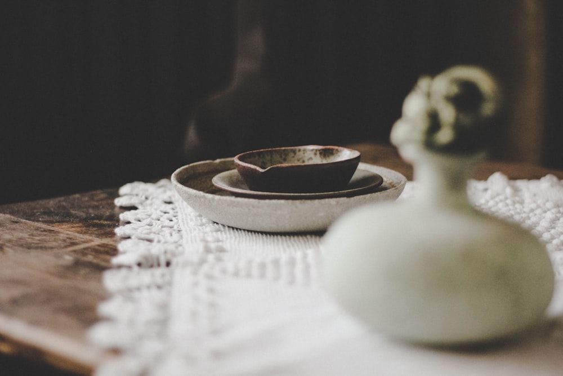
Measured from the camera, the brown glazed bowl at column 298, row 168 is 704 mm away.
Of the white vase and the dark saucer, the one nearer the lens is the white vase.
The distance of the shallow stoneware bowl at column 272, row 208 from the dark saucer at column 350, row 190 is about 73 mm.
